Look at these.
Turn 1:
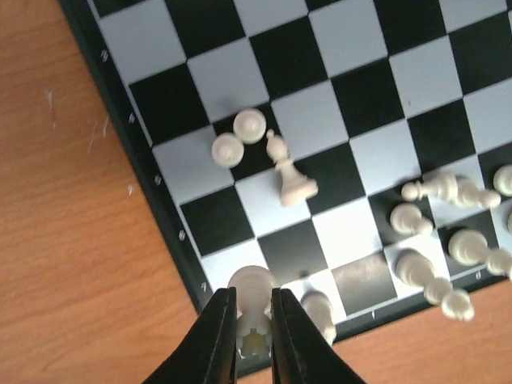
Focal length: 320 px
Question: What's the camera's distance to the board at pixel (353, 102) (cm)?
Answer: around 16.1 cm

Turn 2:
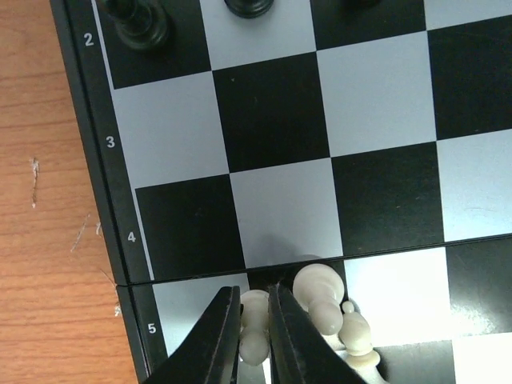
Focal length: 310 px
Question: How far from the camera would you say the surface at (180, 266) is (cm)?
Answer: around 10.4 cm

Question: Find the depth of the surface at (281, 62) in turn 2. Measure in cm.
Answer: around 9.3 cm

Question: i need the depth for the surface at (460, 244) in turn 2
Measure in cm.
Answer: around 9.7 cm

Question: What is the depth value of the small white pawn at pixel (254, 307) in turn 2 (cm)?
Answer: around 9.5 cm

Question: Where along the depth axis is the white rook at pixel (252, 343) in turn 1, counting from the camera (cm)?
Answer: around 8.5 cm

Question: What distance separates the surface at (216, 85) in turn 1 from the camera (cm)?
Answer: around 15.6 cm

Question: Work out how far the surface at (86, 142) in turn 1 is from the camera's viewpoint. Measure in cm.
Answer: around 17.3 cm

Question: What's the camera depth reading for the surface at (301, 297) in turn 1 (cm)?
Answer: around 17.7 cm

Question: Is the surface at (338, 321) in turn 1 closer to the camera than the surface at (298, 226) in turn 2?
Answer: no

